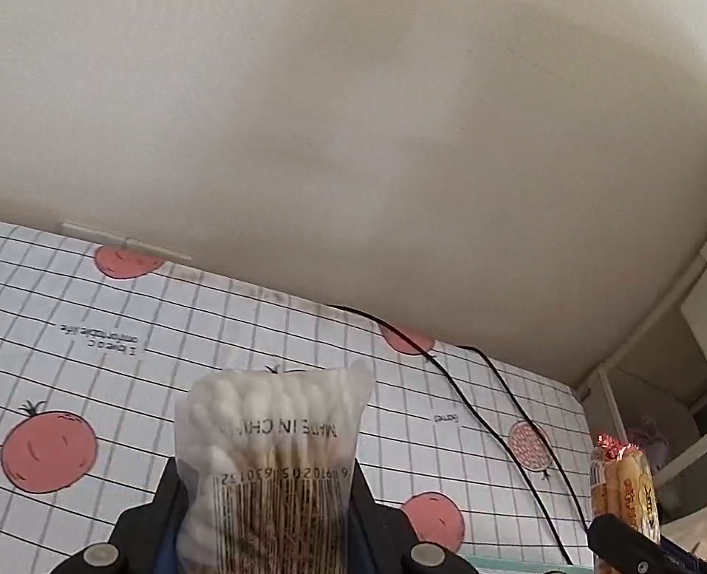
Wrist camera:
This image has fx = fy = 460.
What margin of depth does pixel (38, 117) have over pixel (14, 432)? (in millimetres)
Approximately 133 mm.
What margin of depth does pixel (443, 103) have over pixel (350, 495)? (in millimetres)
Approximately 300 mm.
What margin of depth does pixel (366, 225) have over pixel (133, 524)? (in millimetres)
Approximately 410 mm.
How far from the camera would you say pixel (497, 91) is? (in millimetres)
Maybe 390 mm.
